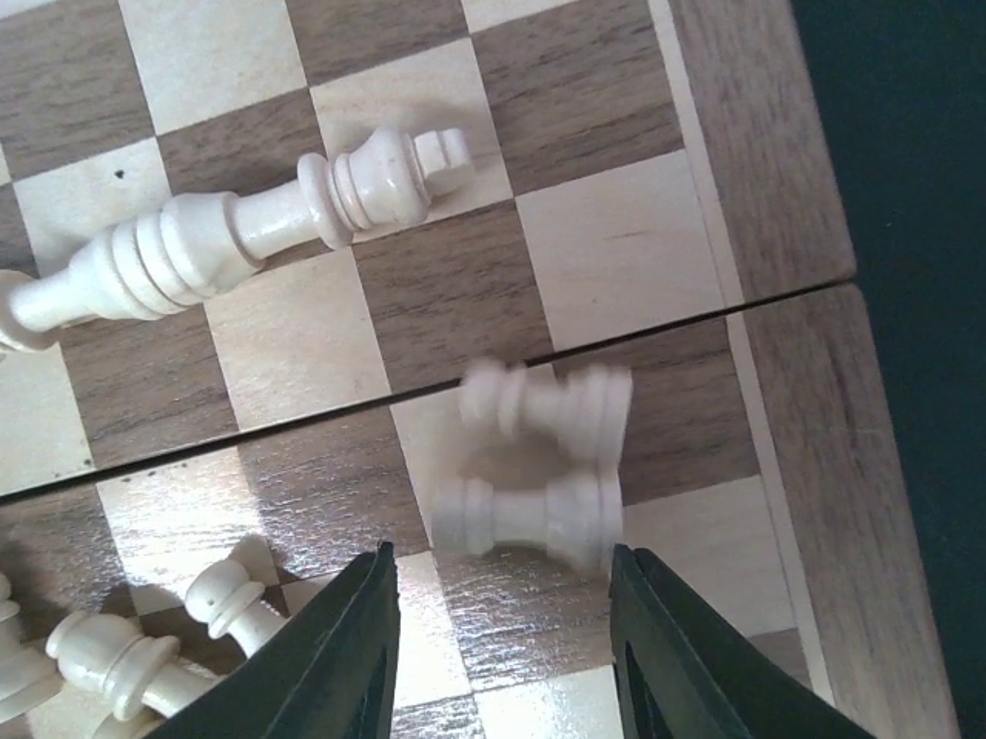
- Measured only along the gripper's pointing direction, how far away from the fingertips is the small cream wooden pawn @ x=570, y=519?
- 1.3 centimetres forward.
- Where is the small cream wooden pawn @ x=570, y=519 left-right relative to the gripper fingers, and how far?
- Around 1.2 centimetres to the right.
